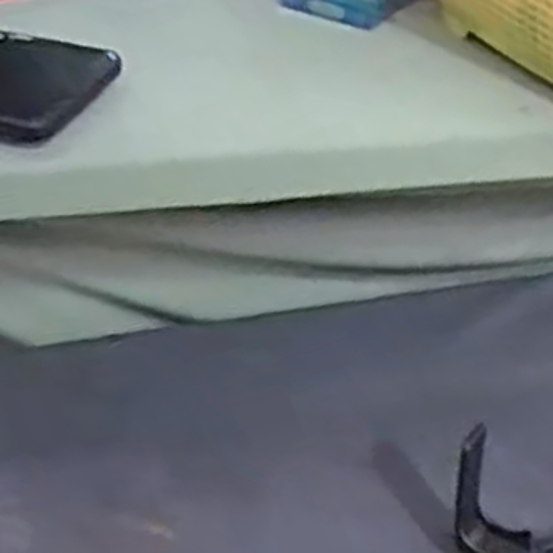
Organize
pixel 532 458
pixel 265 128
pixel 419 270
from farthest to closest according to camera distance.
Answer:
pixel 419 270 → pixel 532 458 → pixel 265 128

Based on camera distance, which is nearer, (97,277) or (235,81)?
(235,81)

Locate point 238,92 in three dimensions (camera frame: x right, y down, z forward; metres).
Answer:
(-0.019, -0.092, 0.549)

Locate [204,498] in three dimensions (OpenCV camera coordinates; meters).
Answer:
(-0.038, 0.117, 0.569)

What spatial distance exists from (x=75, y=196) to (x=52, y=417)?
177 mm

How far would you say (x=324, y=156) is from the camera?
511mm

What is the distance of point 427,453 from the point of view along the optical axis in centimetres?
58.1

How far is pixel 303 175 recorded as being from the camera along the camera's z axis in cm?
51.5

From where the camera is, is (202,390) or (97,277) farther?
(97,277)

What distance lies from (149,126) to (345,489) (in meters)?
0.213

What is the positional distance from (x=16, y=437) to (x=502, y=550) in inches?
10.68

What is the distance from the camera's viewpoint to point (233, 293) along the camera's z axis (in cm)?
75.4

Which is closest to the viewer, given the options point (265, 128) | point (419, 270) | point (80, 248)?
point (265, 128)

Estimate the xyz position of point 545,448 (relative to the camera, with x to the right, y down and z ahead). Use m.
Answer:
(0.149, 0.095, 0.599)

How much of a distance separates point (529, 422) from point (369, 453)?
9.8cm

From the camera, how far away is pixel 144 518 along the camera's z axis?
0.560m

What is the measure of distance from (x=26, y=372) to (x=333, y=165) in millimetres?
259

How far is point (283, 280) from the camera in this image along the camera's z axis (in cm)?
76.3

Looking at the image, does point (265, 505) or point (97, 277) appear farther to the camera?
point (97, 277)

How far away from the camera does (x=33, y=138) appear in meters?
0.492

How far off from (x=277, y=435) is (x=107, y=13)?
0.848ft

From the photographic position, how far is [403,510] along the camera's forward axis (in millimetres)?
560

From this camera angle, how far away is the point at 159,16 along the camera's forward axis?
62.3cm
